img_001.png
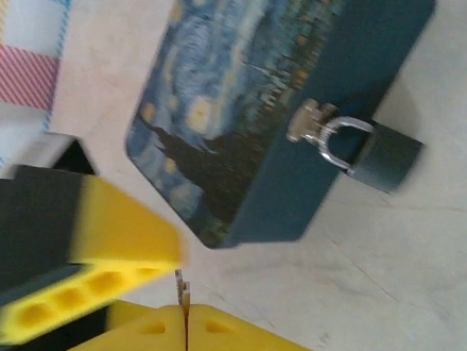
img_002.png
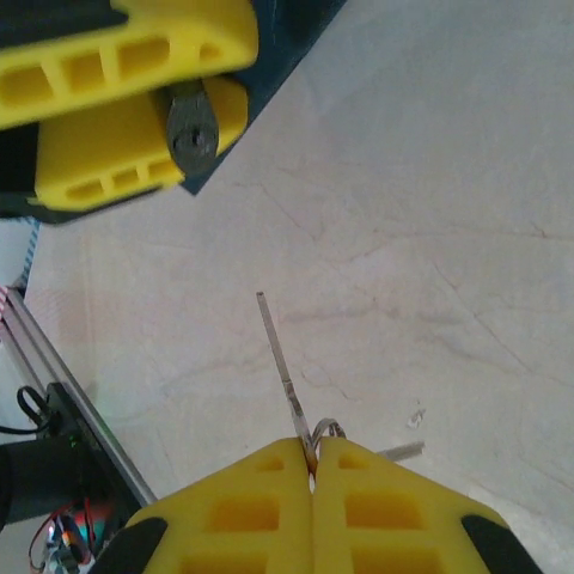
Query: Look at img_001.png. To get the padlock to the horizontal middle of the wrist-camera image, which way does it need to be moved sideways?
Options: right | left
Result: left
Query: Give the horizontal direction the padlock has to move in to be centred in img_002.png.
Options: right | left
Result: right
